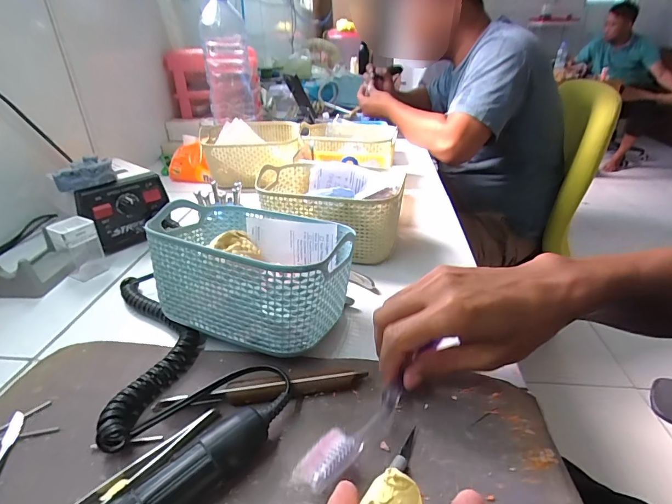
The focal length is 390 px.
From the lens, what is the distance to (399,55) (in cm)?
110.0

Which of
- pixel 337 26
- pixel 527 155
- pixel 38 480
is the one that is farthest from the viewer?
pixel 337 26

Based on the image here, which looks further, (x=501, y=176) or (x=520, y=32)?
(x=501, y=176)

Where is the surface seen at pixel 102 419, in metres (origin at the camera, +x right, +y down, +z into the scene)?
(-0.150, 0.107, 0.250)

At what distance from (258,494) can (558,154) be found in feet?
3.536

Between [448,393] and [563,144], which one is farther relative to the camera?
[563,144]

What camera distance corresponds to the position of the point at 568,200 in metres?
0.994

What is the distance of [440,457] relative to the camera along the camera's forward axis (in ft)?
0.798

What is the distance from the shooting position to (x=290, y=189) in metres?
0.527

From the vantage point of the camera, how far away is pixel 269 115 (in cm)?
111.0

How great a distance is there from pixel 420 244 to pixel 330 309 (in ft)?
0.718

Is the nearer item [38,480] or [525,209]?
[38,480]

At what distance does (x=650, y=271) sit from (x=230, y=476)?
34.7 centimetres

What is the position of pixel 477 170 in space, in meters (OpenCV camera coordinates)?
(0.366, -0.213, 1.013)

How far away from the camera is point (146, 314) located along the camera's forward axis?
14.43 inches

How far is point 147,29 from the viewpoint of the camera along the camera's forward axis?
2.638ft

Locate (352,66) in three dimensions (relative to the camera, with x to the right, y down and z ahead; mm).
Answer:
(92, -1017, 2140)

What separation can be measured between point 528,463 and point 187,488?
0.653ft

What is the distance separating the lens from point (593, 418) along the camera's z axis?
3.880 ft

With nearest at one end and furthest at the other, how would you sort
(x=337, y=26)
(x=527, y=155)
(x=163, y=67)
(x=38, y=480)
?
(x=38, y=480) < (x=163, y=67) < (x=527, y=155) < (x=337, y=26)

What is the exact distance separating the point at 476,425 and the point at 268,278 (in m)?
0.172

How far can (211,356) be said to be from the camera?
323 millimetres

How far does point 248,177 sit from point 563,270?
508mm
